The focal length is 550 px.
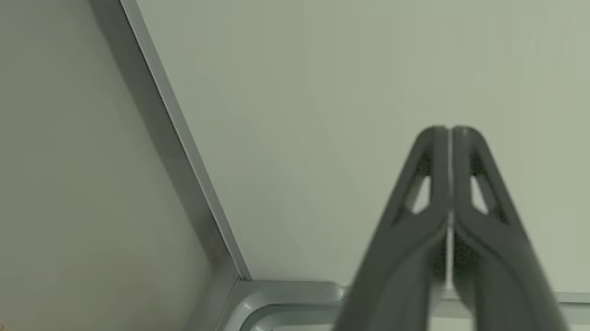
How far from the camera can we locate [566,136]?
611 millimetres

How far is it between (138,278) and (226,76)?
0.323 m

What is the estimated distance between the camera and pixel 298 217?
2.779ft

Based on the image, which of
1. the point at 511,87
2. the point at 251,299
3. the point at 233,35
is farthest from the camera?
the point at 251,299

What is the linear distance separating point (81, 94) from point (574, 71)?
59.4cm

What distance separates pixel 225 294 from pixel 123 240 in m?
0.300

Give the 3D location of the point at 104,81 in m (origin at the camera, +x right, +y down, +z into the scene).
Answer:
(-0.239, -0.111, 0.766)

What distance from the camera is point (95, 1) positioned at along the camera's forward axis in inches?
29.33

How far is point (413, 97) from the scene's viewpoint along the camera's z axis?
0.649 metres

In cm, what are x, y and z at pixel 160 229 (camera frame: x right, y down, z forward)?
(-19.1, 9.1, 88.4)

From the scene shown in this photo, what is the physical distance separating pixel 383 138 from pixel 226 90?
0.687 ft

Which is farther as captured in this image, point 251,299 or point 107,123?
point 251,299

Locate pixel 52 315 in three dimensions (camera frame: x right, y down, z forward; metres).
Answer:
(-0.266, 0.168, 0.705)

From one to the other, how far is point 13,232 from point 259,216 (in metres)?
0.320

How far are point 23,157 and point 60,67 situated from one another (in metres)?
0.115

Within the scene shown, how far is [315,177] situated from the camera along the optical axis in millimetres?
783

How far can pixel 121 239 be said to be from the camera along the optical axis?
0.805m

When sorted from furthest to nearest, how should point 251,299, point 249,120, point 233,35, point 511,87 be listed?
1. point 251,299
2. point 249,120
3. point 233,35
4. point 511,87

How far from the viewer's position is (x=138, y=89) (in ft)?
2.719

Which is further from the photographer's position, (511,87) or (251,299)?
(251,299)

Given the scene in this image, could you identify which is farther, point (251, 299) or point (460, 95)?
point (251, 299)

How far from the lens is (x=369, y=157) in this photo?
73.1cm

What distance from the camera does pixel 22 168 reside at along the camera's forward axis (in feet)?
2.166
